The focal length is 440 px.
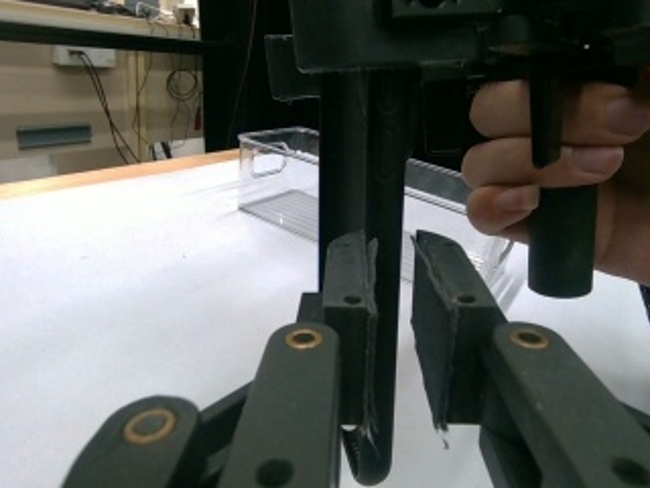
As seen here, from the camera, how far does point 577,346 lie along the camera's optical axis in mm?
300

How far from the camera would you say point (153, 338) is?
256 mm

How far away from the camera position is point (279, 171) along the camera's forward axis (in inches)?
15.69

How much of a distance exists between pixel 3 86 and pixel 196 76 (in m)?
0.635

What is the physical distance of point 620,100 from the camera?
13.2 centimetres

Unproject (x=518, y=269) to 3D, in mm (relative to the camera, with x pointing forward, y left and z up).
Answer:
(400, -180, -24)

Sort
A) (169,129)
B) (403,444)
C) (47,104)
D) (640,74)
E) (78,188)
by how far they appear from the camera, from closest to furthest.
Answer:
1. (640,74)
2. (403,444)
3. (78,188)
4. (47,104)
5. (169,129)

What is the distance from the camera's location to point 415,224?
342mm

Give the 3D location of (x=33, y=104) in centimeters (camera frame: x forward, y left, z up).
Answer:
(132.6, 85.2, 40.7)

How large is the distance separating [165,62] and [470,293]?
5.747 ft

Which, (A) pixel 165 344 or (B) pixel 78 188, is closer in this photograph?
(A) pixel 165 344

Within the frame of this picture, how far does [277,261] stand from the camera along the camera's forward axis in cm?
36.0

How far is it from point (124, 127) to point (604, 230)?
165.4cm

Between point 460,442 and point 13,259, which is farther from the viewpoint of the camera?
point 13,259

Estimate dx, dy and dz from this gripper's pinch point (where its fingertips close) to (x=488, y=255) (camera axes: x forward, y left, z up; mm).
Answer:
(201, -103, -1)

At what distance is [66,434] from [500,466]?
0.637 feet

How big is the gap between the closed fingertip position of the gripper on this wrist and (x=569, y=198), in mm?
89

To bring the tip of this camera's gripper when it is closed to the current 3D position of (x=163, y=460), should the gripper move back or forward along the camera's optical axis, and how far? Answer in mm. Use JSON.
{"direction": "back", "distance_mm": 63}

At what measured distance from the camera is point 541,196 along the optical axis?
0.526 feet

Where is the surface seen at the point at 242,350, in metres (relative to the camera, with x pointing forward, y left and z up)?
(0.256, 0.047, -0.061)

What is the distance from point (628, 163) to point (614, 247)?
1.37 inches

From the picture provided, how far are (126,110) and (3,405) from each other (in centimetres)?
154.0

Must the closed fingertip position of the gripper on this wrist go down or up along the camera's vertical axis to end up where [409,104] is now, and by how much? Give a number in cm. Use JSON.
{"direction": "up", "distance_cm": 4.3}

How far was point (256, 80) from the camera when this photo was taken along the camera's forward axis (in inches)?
54.39

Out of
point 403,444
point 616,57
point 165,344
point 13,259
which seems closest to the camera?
point 616,57

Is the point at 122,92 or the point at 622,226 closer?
the point at 622,226

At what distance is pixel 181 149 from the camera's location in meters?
1.778
